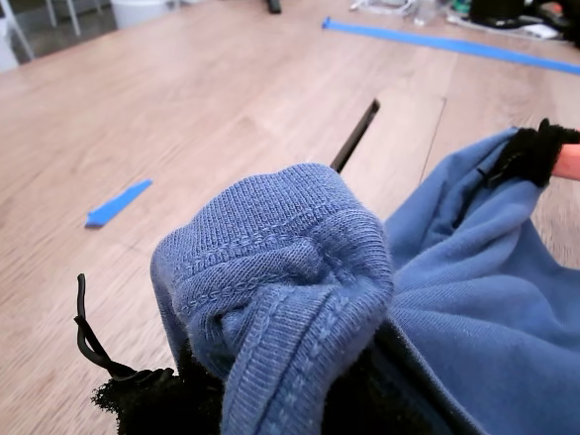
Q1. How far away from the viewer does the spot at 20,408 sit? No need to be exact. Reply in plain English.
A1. It's 18 cm away.

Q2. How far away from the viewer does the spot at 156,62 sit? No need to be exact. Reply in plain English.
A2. It's 53 cm away.

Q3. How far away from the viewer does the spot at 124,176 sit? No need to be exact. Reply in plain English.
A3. It's 32 cm away.

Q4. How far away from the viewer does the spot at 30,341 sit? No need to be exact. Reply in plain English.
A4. It's 20 cm away.

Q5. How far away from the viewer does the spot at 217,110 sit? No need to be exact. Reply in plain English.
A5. It's 42 cm away.

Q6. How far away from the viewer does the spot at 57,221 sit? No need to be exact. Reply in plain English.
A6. It's 28 cm away.

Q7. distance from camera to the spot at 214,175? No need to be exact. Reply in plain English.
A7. It's roughly 32 cm from the lens.

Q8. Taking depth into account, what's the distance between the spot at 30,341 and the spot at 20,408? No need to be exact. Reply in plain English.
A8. Looks like 4 cm.

